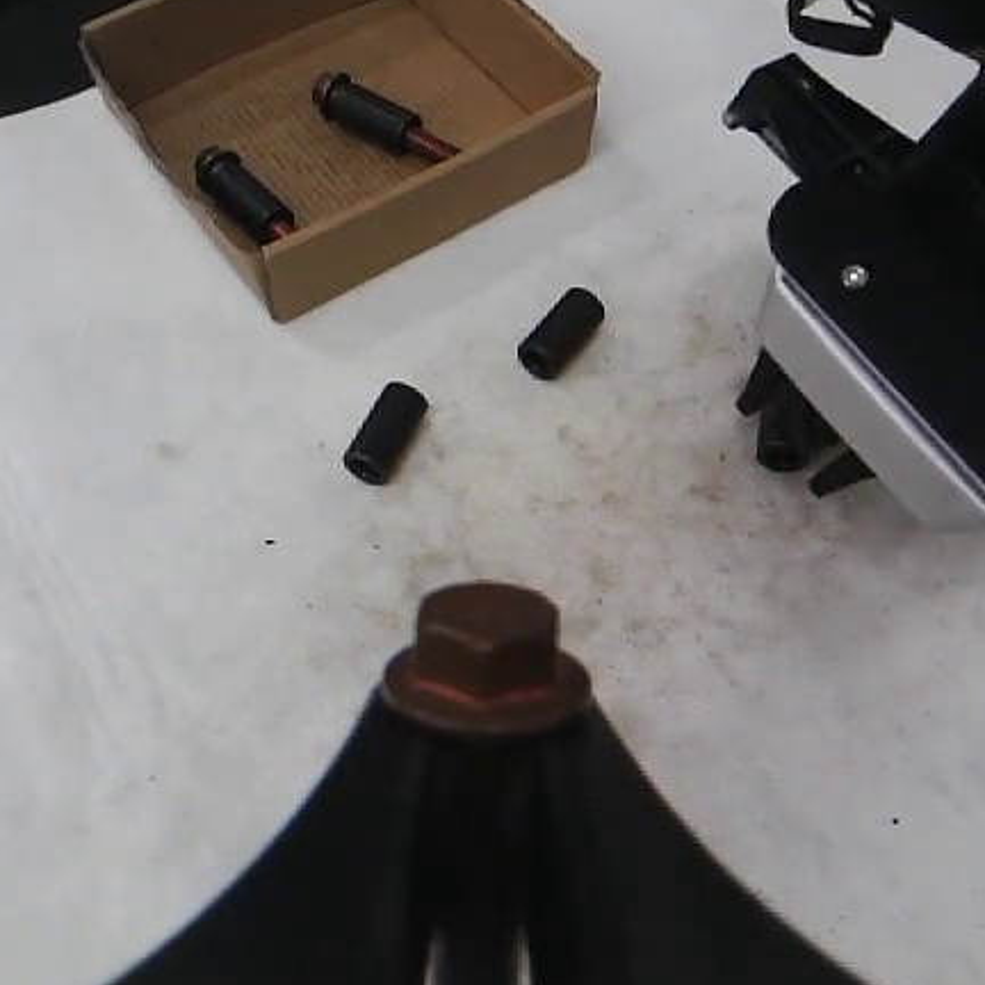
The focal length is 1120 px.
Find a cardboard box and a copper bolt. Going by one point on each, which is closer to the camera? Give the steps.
Cardboard box: pixel (215, 58), depth ~ 50.1 cm
Copper bolt: pixel (484, 671), depth ~ 10.2 cm
Depths: 10.2 < 50.1
Closer to the camera: copper bolt
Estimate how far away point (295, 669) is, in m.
0.357
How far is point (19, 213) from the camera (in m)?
0.463
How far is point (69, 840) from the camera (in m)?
0.329
